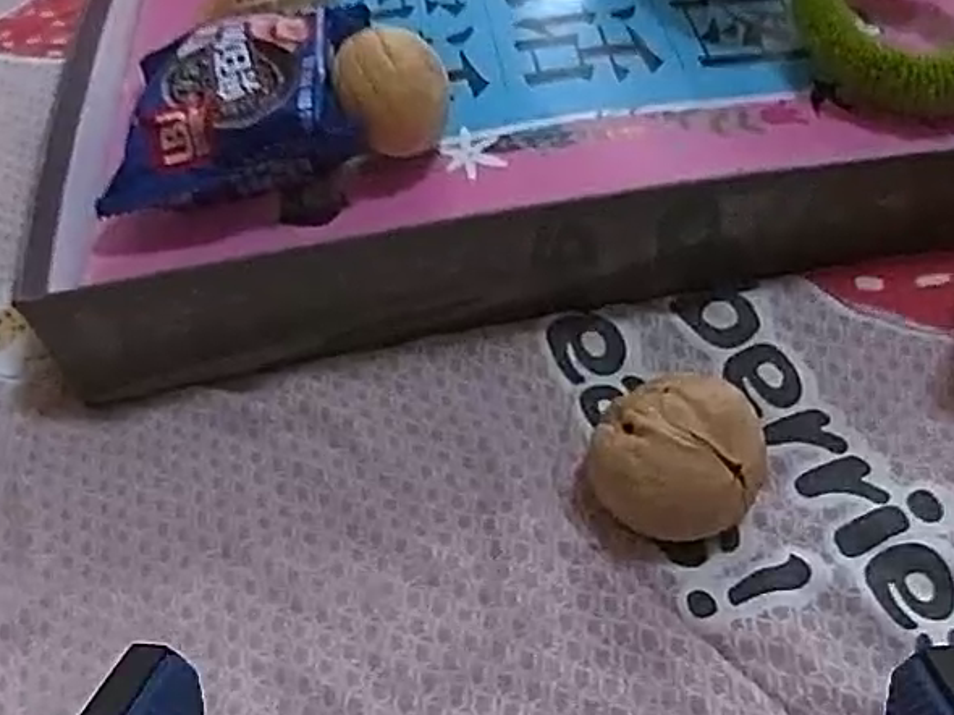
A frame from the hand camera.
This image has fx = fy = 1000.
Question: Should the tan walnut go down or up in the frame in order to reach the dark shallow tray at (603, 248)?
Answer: up

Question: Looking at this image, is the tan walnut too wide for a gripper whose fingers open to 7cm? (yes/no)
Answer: no

